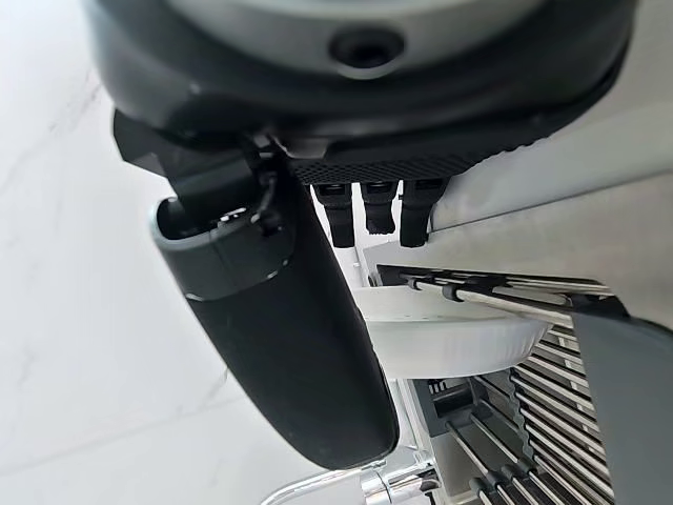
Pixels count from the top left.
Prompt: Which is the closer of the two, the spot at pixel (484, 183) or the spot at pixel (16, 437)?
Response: The spot at pixel (484, 183).

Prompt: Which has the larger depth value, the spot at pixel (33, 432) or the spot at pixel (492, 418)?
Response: The spot at pixel (33, 432).

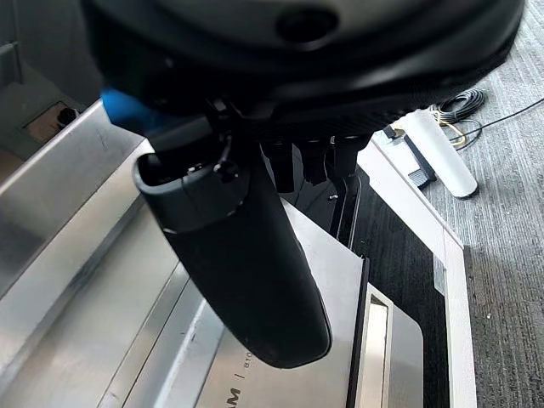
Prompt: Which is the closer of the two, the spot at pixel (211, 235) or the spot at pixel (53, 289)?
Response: The spot at pixel (211, 235).

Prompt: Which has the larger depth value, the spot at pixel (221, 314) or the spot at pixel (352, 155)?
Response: The spot at pixel (352, 155).

